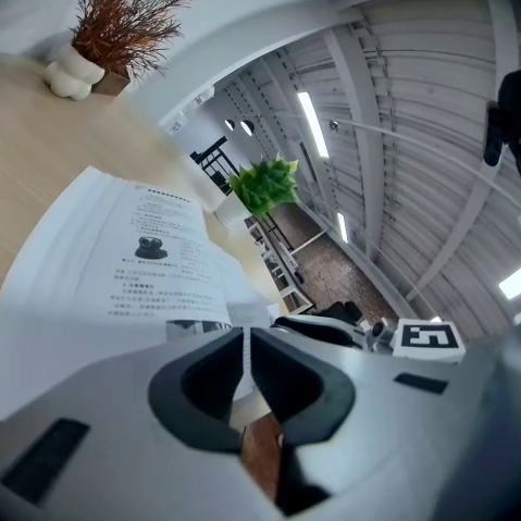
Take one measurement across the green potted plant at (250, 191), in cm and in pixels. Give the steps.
Physical size ≈ 24.3 cm
Opposite edges: (221, 203), (293, 175)
Size in the image = √((293 − 221)² + (203 − 175)²) = 77 px
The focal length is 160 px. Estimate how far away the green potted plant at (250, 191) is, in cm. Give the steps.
Depth = focal length × physical size / size in the image = 160 × 24.3 / 77 = 50.5 cm
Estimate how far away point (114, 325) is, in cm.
8.0
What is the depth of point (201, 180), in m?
0.664
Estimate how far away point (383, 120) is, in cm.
151.1
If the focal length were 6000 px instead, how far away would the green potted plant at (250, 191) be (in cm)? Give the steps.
Depth = focal length × physical size / size in the image = 6000 × 24.3 / 77 = 1893.5 cm
